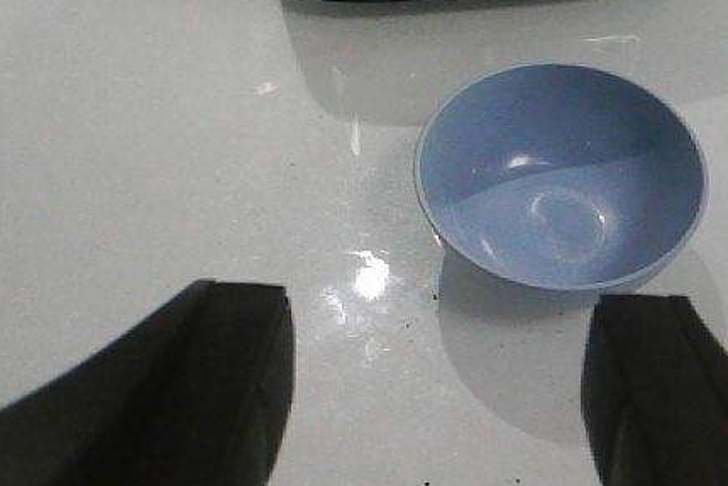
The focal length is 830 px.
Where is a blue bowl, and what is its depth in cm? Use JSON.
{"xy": [562, 176], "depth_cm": 43.9}
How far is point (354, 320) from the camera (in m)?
0.40
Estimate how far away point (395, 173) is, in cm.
45.9
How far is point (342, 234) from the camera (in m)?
0.43
